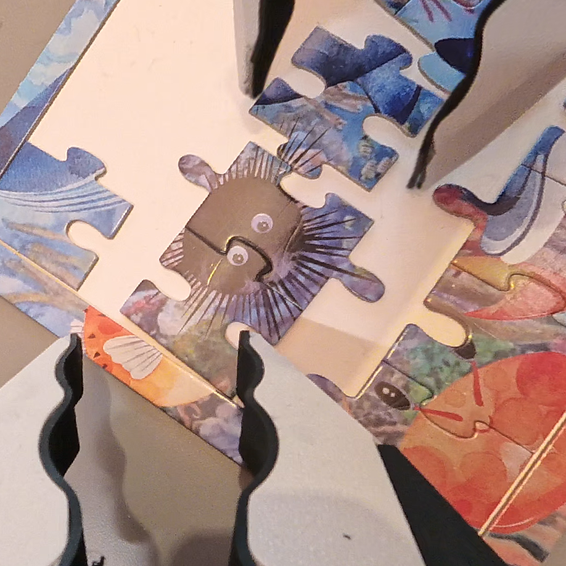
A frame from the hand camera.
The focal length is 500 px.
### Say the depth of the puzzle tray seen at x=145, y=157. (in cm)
It's roughly 17.3 cm from the lens.

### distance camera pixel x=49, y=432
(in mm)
Estimated at 83 mm.

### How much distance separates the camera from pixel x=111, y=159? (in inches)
6.8 in.

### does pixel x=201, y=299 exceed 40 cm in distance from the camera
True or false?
false

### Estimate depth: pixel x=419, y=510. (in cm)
Somewhere near 8.1 cm.

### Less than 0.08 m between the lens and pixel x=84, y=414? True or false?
false

